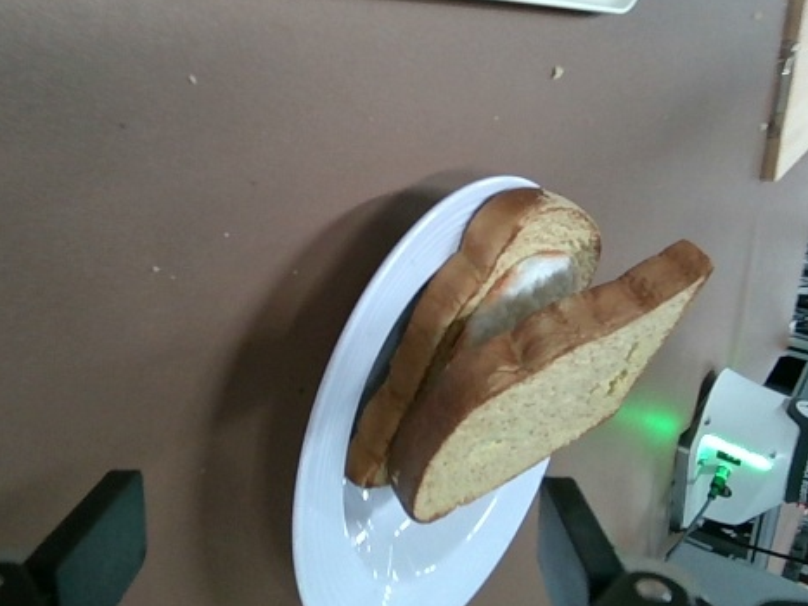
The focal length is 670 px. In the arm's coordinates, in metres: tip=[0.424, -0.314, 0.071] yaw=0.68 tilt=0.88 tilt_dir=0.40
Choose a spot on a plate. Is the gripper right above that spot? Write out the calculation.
Plate: pixel (384, 580)
Spot straight below the gripper: (164, 410)
Gap right in the picture ~ 0.081 m
Gap up in the picture ~ -0.114 m
Picture right, in the arm's axes = (cos(yaw), sin(yaw)) = (cos(0.68), sin(0.68)) = (0.778, 0.629)
Picture up, in the arm's axes = (-sin(yaw), cos(yaw)) = (-0.629, 0.778)
Move = gap right * picture right + gap up * picture up = 0.081 * (0.778, 0.629) + (-0.114) * (-0.629, 0.778) = (0.135, -0.038) m
New position = tip + move = (0.424, -0.314) + (0.135, -0.038) = (0.559, -0.352) m
Length of the move = sqrt(0.135**2 + (-0.038)**2) = 0.140 m
Lined up (within 0.02 m)? 0.140 >= 0.02, so no
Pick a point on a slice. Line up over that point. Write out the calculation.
Slice: pixel (523, 392)
Spot straight below the gripper: (164, 410)
Gap right in the picture ~ 0.099 m
Gap up in the picture ~ -0.011 m, ignoring height (the point only appears above the landing spot because of the viewpoint)
Picture right, in the arm's axes = (cos(yaw), sin(yaw)) = (cos(0.68), sin(0.68)) = (0.778, 0.629)
Picture up, in the arm's axes = (-sin(yaw), cos(yaw)) = (-0.629, 0.778)
Move = gap right * picture right + gap up * picture up = 0.099 * (0.778, 0.629) + (-0.011) * (-0.629, 0.778) = (0.084, 0.054) m
New position = tip + move = (0.424, -0.314) + (0.084, 0.054) = (0.508, -0.260) m
Length of the move = sqrt(0.084**2 + 0.054**2) = 0.100 m
Lined up already (within 0.02 m)? 0.100 >= 0.02, so no
